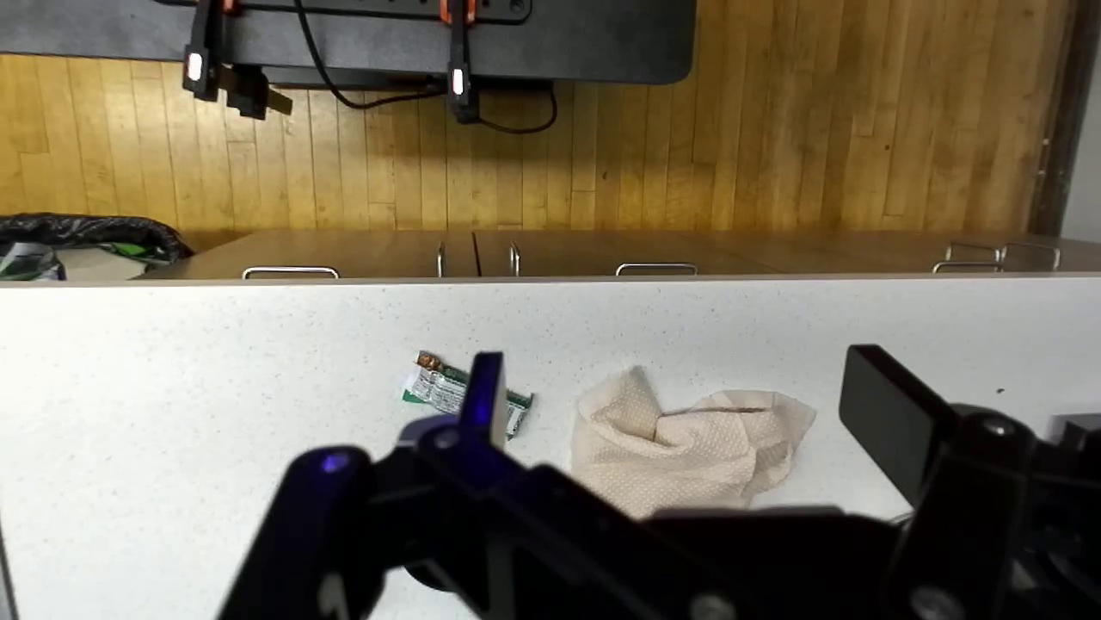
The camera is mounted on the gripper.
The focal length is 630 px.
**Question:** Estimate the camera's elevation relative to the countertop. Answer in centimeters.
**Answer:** approx. 62.2 cm

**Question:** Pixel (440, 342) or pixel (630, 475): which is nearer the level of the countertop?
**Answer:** pixel (440, 342)

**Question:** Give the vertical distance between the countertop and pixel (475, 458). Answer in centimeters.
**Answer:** approx. 52.3 cm

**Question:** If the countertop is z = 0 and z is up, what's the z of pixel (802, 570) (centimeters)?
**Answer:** approx. 55.5 cm

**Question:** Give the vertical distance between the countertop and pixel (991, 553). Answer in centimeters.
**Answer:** approx. 56.4 cm

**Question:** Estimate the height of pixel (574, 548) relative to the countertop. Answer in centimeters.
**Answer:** approx. 55.3 cm

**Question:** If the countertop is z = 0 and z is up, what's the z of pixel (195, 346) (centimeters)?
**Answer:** approx. 0.0 cm

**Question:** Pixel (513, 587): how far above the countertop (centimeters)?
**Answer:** approx. 54.0 cm

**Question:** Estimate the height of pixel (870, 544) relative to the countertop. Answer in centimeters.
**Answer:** approx. 55.2 cm

